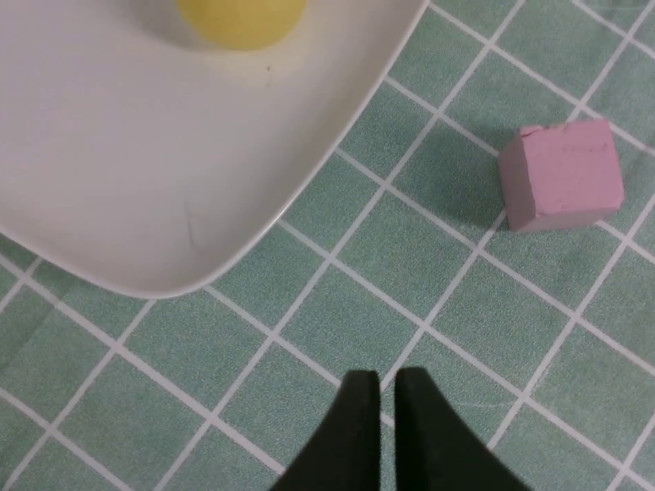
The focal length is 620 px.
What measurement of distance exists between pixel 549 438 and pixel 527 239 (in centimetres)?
17.2

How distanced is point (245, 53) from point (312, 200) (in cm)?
7.1

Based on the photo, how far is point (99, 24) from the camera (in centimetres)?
27.4

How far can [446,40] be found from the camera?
268 mm

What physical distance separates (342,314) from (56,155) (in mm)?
137

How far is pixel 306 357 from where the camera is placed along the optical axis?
245mm

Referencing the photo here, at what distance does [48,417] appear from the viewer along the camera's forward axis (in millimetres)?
243

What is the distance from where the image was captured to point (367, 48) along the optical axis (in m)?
0.260

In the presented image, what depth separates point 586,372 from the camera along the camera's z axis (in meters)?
0.242

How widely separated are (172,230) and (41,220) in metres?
0.053

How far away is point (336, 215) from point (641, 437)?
148 mm

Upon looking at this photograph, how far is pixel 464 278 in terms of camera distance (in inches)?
9.84

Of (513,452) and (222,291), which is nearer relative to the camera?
(513,452)

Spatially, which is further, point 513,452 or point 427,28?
point 427,28

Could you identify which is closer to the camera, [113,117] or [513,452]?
[513,452]

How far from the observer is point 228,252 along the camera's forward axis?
0.236 meters

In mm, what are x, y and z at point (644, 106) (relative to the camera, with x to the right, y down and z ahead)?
(135, -59, 262)

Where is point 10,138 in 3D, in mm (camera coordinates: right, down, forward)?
(-134, -45, 266)

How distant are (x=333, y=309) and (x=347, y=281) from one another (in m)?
0.013

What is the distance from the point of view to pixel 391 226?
25.4cm

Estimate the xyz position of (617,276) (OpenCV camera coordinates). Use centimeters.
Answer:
(11.8, 1.3, 24.9)
